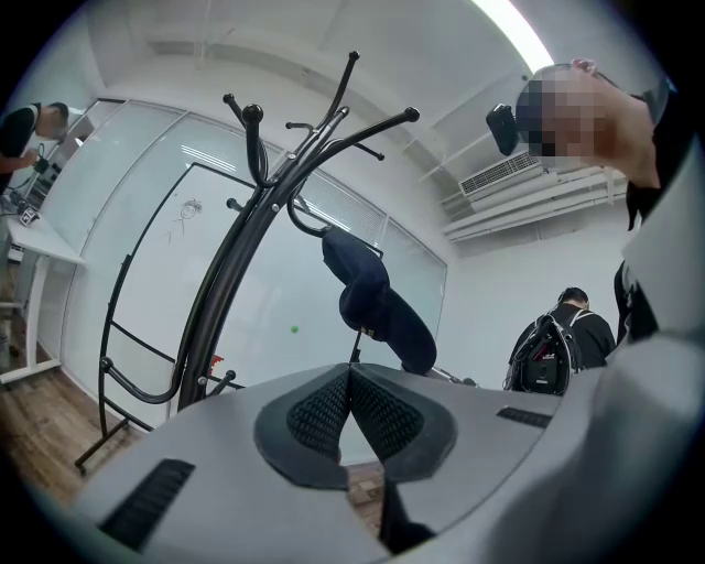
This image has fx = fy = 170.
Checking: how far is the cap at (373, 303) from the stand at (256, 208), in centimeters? 20 centimetres.
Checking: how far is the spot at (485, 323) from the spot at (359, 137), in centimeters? 212 centimetres.
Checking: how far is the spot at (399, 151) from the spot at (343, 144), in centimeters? 237 centimetres.
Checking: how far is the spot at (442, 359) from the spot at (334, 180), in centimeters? 222 centimetres.
